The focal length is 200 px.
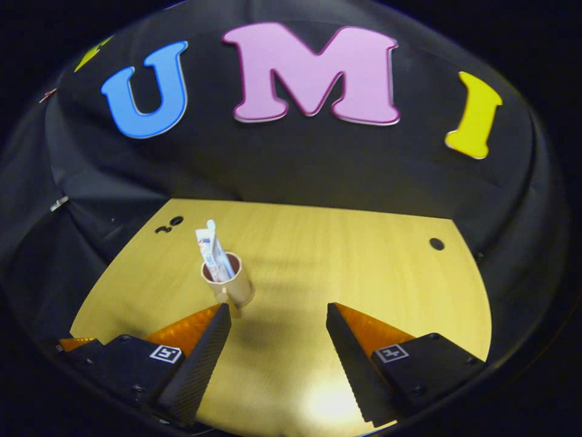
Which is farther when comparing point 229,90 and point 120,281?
point 120,281

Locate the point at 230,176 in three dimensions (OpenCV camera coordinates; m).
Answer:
(-0.169, -0.136, 0.520)

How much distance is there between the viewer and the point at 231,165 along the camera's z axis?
483mm

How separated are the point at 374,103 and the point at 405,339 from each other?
420 mm

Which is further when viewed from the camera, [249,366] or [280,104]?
[280,104]

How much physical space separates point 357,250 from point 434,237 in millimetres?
271

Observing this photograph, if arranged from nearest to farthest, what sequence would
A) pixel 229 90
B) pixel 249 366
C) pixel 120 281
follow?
pixel 249 366 < pixel 229 90 < pixel 120 281

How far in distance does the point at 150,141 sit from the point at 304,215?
1.731 ft

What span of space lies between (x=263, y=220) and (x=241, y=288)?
0.289 m

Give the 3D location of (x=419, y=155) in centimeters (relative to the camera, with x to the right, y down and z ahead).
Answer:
(31.4, -17.4, 37.2)

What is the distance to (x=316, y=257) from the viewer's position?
0.454m

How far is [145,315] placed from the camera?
0.305 m

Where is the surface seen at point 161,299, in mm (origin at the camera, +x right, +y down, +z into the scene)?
(-304, 218, 348)

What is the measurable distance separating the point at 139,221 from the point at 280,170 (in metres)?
0.652

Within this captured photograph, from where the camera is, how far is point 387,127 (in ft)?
1.114

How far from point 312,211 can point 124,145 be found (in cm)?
65.3

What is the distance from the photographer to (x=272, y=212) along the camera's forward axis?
599mm

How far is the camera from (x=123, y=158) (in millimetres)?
426

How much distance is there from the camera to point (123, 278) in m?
0.373

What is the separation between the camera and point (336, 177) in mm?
481

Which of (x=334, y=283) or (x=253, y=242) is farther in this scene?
(x=253, y=242)

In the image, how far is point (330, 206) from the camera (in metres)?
0.581

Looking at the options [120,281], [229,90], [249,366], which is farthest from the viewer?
[120,281]
